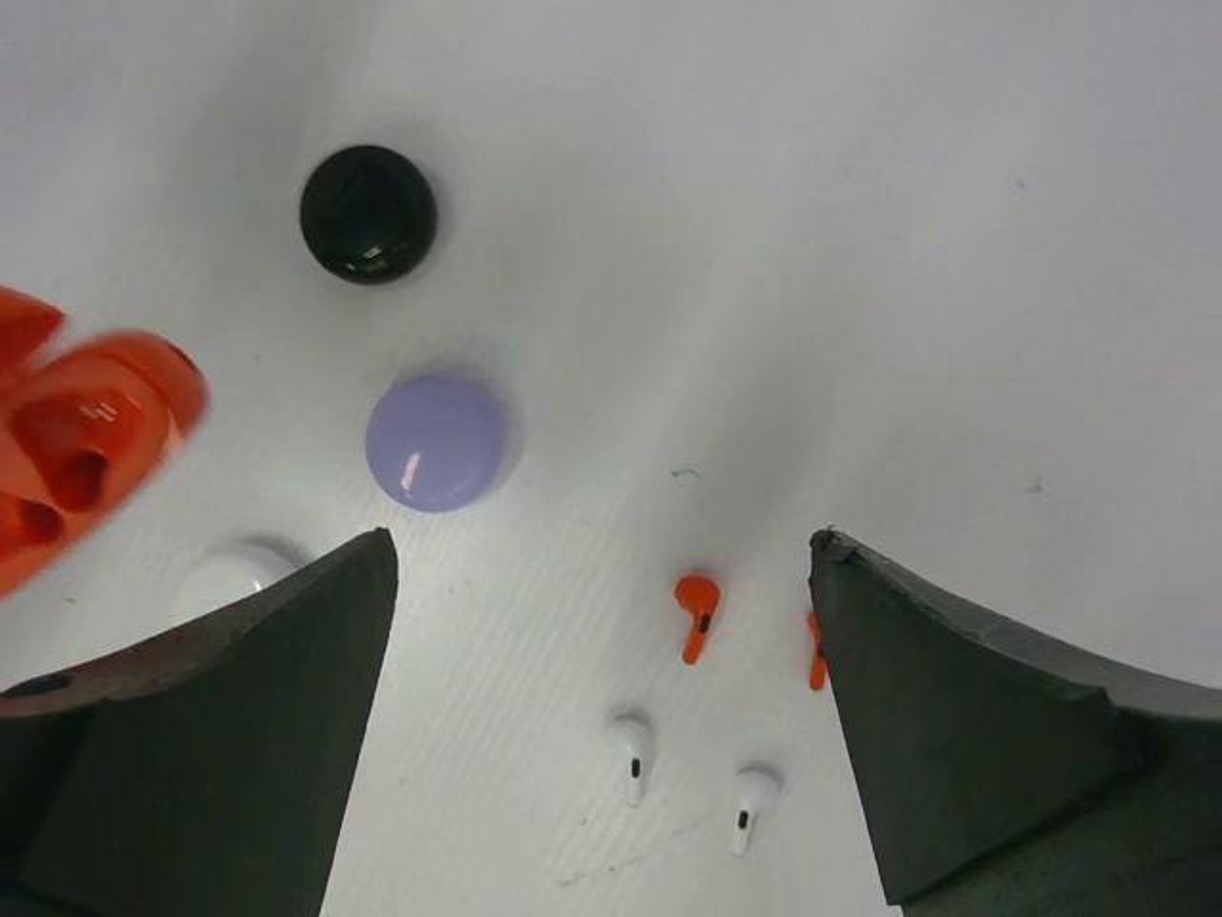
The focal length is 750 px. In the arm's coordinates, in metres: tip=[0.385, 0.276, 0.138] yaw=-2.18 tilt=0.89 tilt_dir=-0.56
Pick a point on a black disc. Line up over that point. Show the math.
Black disc: at (367, 201)
Where the gripper would land: (625, 507)
Gap right in the picture ≈ -0.089 m
Gap up in the picture ≈ 0.108 m
Picture right, in the arm's axes = (cos(yaw), sin(yaw)) = (cos(-2.18), sin(-2.18)) = (-0.572, -0.820)
Picture up, in the arm's axes = (-sin(yaw), cos(yaw)) = (0.820, -0.572)
Move = gap right × picture right + gap up × picture up = -0.089 × (-0.572, -0.820) + 0.108 × (0.820, -0.572) = (0.139, 0.011) m
Goal = tip + move = (0.385, 0.276) + (0.139, 0.011) = (0.524, 0.287) m
Distance to move = √(0.139² + 0.011²) = 0.139 m
Lined up before the move (within 0.02 m)? 0.139 ≥ 0.02, so no
